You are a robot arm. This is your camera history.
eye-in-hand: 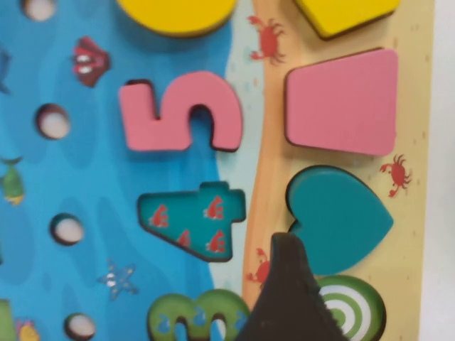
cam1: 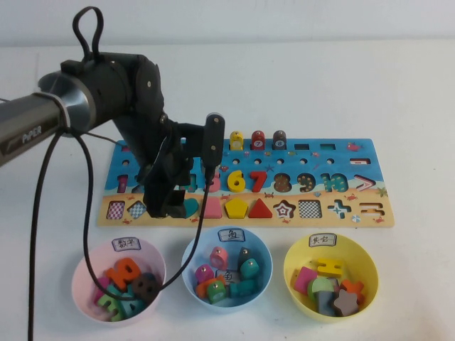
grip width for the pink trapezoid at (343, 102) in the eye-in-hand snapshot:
3.3 centimetres.
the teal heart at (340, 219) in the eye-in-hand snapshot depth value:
14.1 centimetres.
